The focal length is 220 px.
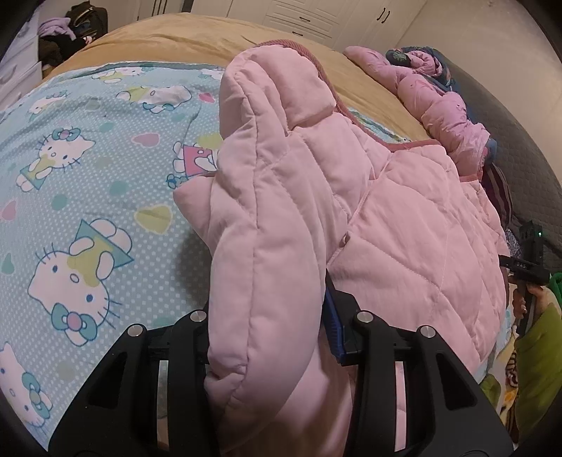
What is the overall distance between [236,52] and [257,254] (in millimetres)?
616

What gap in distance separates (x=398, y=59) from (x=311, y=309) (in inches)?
64.23

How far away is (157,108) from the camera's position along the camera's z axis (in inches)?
9.06

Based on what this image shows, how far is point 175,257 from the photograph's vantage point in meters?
0.159

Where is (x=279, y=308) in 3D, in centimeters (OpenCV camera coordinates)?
(0.0, 2.8, 6.7)

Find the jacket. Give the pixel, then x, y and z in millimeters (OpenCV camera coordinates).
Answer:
(386, 218), at (64, -3, 119)

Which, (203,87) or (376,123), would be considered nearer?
(203,87)

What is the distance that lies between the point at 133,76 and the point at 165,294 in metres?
0.382

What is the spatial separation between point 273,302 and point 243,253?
1.9cm

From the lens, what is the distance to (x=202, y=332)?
69 mm

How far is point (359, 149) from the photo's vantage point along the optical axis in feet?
0.486

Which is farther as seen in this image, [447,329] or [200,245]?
[200,245]

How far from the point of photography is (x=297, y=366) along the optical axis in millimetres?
62

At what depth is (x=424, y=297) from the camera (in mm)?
93

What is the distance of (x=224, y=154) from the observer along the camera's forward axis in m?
0.089

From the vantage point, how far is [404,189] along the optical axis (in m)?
0.135

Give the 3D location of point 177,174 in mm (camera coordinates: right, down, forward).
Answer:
(-105, -50, 200)
